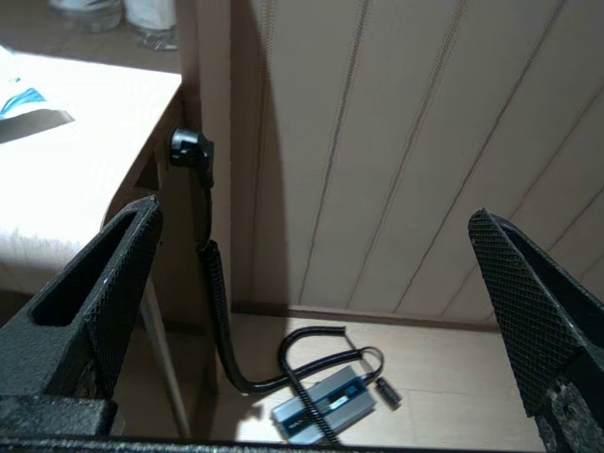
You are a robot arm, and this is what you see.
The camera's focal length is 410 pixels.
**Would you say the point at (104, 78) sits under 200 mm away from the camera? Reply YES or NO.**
NO.

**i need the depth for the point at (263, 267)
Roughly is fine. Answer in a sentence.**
By my estimate, the point at (263, 267) is 1008 mm from the camera.

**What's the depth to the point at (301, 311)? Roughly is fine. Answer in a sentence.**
Measured from the camera, the point at (301, 311) is 1145 mm away.

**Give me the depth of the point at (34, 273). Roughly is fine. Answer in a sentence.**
The range from the camera to the point at (34, 273) is 270 mm.

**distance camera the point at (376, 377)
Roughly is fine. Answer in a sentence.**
The point at (376, 377) has a depth from the camera of 1057 mm.

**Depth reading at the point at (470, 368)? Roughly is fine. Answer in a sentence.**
The z-distance from the camera to the point at (470, 368) is 1098 mm.

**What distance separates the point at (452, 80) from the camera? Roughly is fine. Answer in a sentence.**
The distance from the camera to the point at (452, 80) is 629 mm.

